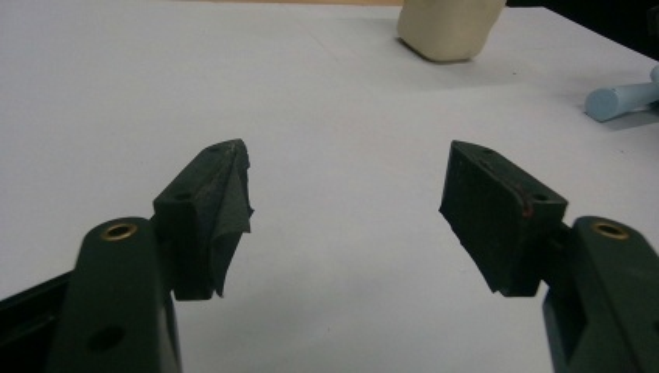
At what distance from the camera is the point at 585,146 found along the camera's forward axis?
0.287 m

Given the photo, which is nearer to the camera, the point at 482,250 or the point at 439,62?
the point at 482,250

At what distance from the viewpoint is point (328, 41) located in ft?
1.170

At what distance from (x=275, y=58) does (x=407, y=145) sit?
15.0 cm

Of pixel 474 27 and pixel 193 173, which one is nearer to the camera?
pixel 193 173

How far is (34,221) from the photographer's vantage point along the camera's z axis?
5.85 inches

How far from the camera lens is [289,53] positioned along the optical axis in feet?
1.042

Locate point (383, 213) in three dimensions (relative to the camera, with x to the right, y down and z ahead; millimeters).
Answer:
(31, 16, 190)

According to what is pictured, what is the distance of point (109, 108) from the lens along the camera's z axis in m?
0.215

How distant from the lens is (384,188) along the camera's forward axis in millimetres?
205

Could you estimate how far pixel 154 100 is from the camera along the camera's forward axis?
228 millimetres

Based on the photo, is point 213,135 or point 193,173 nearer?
point 193,173

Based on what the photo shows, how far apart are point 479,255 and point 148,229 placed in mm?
84

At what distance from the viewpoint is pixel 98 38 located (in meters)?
0.277

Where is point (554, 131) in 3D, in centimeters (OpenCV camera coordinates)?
(20.1, -4.9, 29.7)

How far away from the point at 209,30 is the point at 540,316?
0.349m

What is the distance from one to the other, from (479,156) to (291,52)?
10.52 inches

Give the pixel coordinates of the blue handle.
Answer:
[620, 98]
